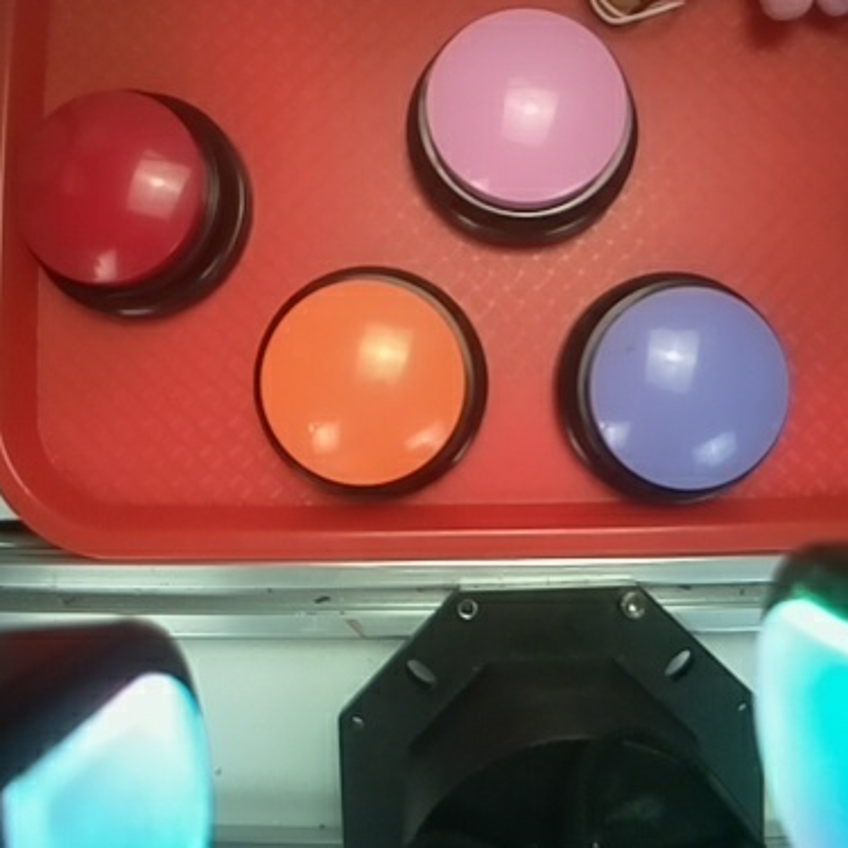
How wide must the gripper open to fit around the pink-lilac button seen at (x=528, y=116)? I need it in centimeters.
~7.6 cm.
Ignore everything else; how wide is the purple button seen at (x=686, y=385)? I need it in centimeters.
~7.4 cm.
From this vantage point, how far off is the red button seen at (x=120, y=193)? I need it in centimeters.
~26.1 cm.
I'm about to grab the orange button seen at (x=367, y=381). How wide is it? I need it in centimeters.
~8.0 cm.
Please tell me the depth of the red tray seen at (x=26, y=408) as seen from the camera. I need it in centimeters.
~29.2 cm.
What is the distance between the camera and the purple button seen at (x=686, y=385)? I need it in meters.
~0.257 m.
